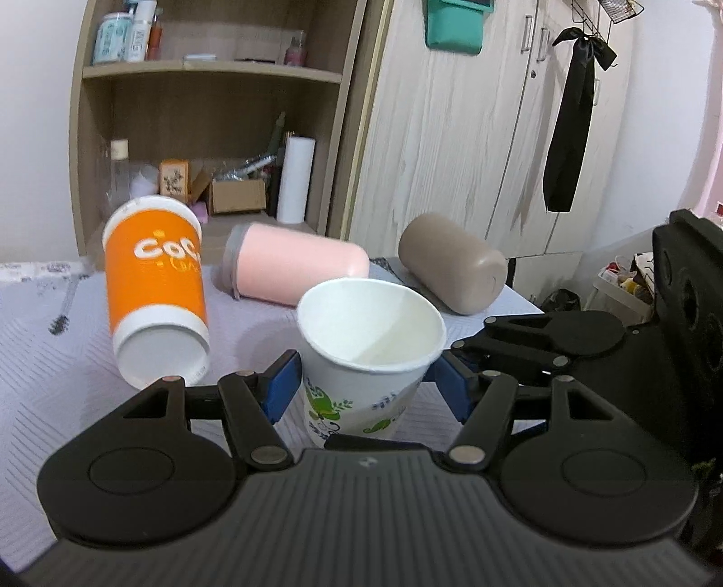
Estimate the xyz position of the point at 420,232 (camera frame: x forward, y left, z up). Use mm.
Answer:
(357, -60, 50)

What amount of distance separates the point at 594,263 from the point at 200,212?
4.881ft

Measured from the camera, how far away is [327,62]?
0.594 metres

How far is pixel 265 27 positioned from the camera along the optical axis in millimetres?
640

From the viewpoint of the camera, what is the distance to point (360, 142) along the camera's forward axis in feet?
1.884

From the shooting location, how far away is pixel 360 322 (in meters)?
0.172

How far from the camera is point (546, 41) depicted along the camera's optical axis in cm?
60.7

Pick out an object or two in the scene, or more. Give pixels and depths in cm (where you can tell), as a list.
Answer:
- pink tumbler [294, 264]: 26.9 cm
- taupe tumbler [452, 264]: 31.4 cm
- pale patterned tablecloth [41, 361]

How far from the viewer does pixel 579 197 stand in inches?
41.10

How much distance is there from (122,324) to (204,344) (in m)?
0.051

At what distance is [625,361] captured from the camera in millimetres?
118

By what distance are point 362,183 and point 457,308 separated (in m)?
0.361

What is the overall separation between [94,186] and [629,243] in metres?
1.749

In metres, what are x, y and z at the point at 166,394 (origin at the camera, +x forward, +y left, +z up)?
(0.080, 0.056, -0.033)

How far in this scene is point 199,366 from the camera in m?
0.188

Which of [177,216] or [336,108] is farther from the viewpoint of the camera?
[336,108]

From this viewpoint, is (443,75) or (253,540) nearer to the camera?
(253,540)

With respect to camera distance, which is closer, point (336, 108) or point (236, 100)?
point (336, 108)
